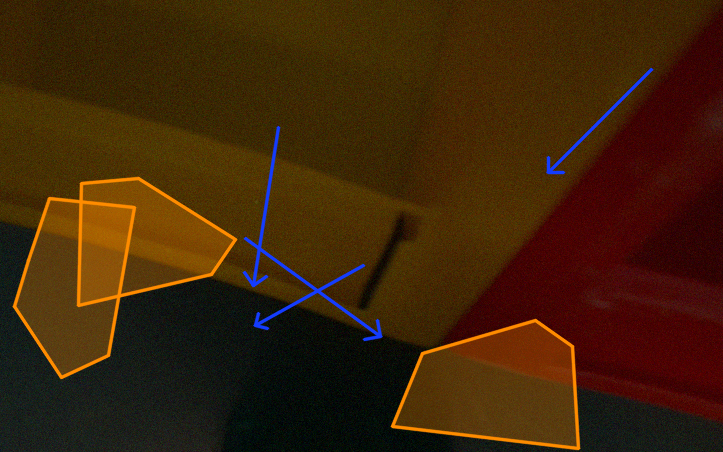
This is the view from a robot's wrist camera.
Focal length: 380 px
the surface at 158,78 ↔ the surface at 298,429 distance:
98 mm
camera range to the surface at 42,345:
98 mm
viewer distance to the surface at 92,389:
99 mm
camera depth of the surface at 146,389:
100 mm
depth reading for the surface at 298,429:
103 mm
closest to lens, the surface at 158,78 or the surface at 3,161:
the surface at 3,161
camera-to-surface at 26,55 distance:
97 mm
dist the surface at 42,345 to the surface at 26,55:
73 mm
